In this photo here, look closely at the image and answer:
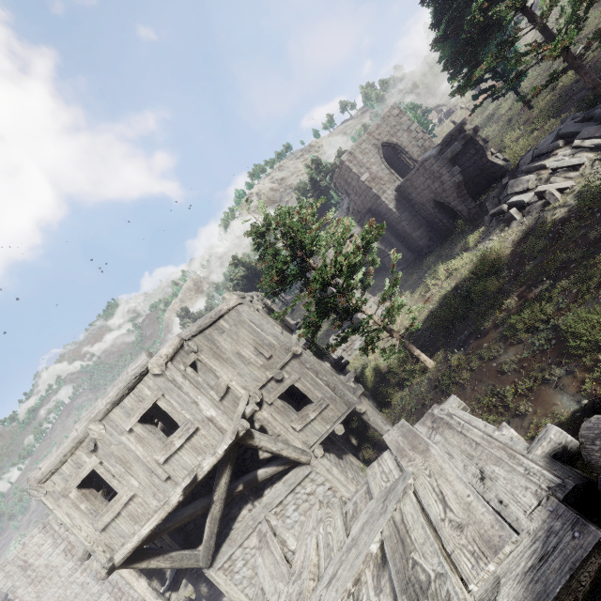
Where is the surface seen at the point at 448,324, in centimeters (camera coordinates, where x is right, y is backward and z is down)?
(678, -1378, 110)

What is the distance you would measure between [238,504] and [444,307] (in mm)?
12178

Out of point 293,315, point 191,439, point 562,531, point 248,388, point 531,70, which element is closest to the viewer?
point 562,531

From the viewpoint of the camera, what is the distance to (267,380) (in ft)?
32.7

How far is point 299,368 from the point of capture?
1009 centimetres

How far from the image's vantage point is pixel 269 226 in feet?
39.0

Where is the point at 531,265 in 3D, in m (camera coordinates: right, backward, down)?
(8.29, -10.77, -1.26)

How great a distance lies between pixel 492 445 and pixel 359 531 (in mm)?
1725

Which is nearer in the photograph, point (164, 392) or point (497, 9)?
point (164, 392)

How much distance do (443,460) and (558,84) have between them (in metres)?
26.7

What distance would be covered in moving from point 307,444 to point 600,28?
60.3 feet

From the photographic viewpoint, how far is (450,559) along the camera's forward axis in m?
2.29

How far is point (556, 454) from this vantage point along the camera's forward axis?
240 centimetres

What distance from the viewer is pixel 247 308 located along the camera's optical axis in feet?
33.4

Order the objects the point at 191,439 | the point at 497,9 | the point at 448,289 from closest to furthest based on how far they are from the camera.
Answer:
the point at 191,439, the point at 497,9, the point at 448,289

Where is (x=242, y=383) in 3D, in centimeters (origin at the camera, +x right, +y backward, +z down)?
(-192, -1002, 277)

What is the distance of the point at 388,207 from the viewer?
22703mm

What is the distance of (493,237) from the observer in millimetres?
14984

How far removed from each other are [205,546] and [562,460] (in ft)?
34.4

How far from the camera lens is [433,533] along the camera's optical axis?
257 cm

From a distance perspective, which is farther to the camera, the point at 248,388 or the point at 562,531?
the point at 248,388

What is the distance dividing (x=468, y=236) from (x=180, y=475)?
18.9 metres

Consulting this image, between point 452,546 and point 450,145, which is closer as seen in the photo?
point 452,546
